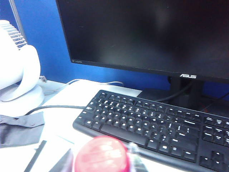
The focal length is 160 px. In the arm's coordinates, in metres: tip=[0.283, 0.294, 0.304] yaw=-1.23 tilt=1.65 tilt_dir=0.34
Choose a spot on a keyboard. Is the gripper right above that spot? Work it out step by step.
Keyboard: pixel (154, 122)
Spot straight below the gripper: (101, 148)
Error right in the picture: about 0.076 m
Error up in the picture: about 0.235 m
Picture right, in the arm's axes = (cos(yaw), sin(yaw)) = (cos(-1.23), sin(-1.23)) = (0.334, -0.942)
Picture up, in the arm's axes = (-sin(yaw), cos(yaw)) = (0.942, 0.334)
Move = error right * picture right + error up * picture up = 0.076 * (0.334, -0.942) + 0.235 * (0.942, 0.334) = (0.247, 0.007) m
Goal = tip + move = (0.283, 0.294) + (0.247, 0.007) = (0.530, 0.301) m
Length of the move = sqrt(0.247^2 + 0.007^2) = 0.247 m
Lined up (within 0.02 m)? 0.247 >= 0.02, so no
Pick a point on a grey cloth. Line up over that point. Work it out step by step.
Grey cloth: pixel (19, 126)
Spot straight below the gripper: (101, 148)
Error right in the picture: about -0.260 m
Error up in the picture: about 0.248 m
Picture right, in the arm's axes = (cos(yaw), sin(yaw)) = (cos(-1.23), sin(-1.23)) = (0.334, -0.942)
Picture up, in the arm's axes = (-sin(yaw), cos(yaw)) = (0.942, 0.334)
Move = error right * picture right + error up * picture up = -0.260 * (0.334, -0.942) + 0.248 * (0.942, 0.334) = (0.147, 0.328) m
Goal = tip + move = (0.283, 0.294) + (0.147, 0.328) = (0.430, 0.622) m
Length of the move = sqrt(0.147^2 + 0.328^2) = 0.359 m
Lined up already (within 0.02 m)? 0.359 >= 0.02, so no
